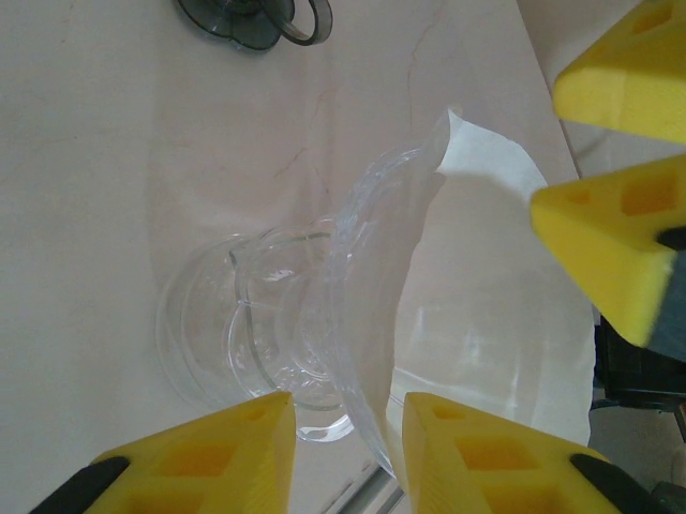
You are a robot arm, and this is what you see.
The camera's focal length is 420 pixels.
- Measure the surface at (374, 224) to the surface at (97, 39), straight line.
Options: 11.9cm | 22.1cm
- 22.1cm
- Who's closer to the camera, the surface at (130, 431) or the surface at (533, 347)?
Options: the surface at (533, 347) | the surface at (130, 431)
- the surface at (533, 347)
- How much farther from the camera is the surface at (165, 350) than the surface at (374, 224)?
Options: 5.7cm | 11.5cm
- 11.5cm
